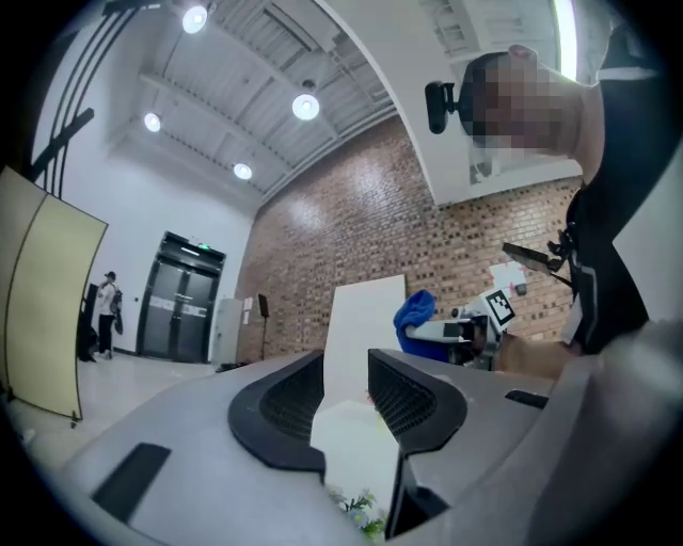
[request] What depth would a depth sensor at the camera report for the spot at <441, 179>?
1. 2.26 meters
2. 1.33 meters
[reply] 2. 1.33 meters
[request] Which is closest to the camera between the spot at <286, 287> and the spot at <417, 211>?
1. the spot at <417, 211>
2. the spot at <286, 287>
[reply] 1. the spot at <417, 211>
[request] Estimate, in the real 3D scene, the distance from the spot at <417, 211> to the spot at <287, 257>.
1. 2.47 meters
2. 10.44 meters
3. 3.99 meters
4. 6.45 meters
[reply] 1. 2.47 meters
